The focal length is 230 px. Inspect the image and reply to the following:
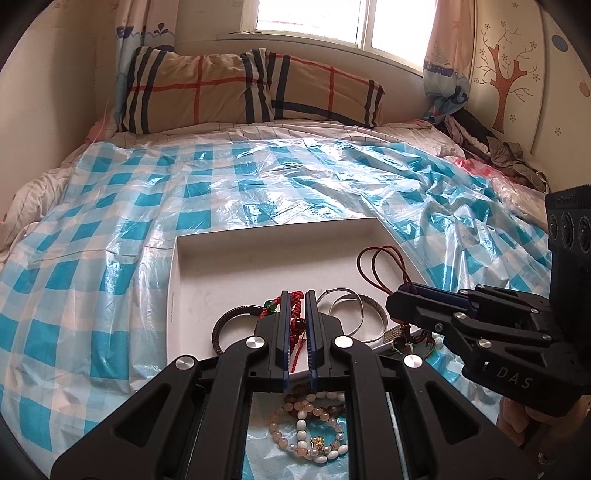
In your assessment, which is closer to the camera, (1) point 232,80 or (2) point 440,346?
(2) point 440,346

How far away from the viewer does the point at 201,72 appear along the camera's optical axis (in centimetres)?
65.0

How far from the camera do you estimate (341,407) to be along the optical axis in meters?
0.158

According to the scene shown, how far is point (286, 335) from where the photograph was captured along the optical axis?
86 mm

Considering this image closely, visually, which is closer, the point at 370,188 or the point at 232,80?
the point at 370,188

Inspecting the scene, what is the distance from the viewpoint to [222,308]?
232 mm

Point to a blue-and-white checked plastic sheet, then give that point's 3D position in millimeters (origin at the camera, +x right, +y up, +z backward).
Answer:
[221,185], at (-150, 115, -446)

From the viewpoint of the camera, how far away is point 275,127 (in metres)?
0.761

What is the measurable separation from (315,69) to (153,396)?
43.68 inches

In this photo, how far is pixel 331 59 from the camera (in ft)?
2.729

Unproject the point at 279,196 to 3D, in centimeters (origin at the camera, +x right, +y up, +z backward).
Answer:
(-2.8, 8.3, -42.4)

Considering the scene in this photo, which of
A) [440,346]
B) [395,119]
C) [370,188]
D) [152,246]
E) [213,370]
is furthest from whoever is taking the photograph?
[395,119]

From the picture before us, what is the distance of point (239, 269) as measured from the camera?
0.274 m

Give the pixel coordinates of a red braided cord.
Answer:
(296, 325)

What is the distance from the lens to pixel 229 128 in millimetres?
743

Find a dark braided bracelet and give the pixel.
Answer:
[225, 319]

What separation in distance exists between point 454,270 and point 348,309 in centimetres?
18.8

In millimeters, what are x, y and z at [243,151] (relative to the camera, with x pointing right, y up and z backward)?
(-148, 261, -618)

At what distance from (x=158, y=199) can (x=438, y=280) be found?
51.4cm

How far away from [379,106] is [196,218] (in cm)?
107.2
